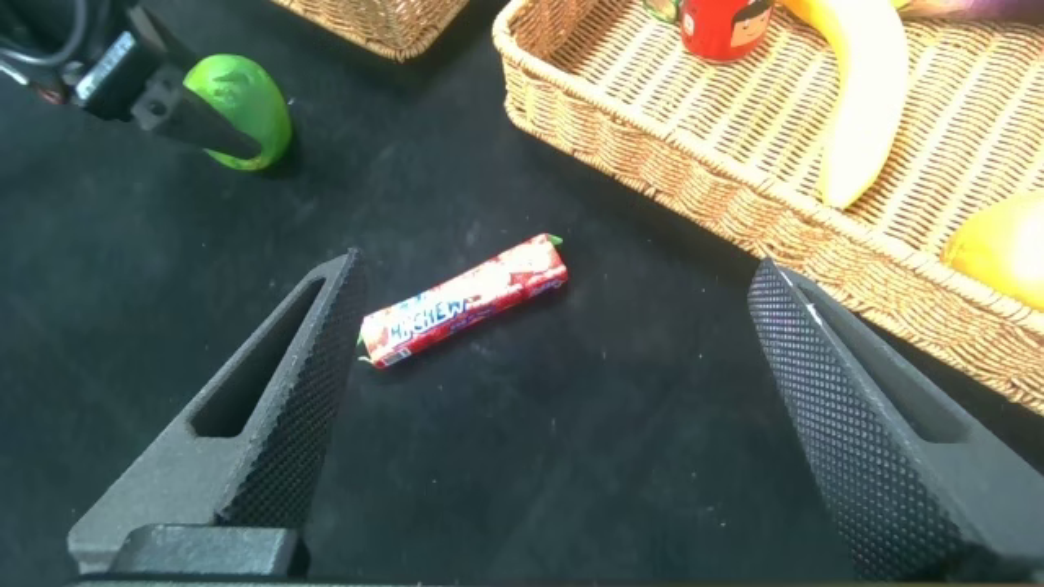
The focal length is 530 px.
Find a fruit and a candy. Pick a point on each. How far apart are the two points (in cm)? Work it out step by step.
Fruit: pixel (857, 23), depth ≈ 32.8 cm
Candy: pixel (524, 271), depth ≈ 31.6 cm
Gap across the image ≈ 26.0 cm
Depth gap = 32.8 - 31.6 = 1.2 cm
Distance = √(gap across the image² + depth gap²) = √(26.0² + 1.2²) = 26.0 cm
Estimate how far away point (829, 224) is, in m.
0.261
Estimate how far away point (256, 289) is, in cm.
34.8
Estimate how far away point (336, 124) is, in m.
0.394
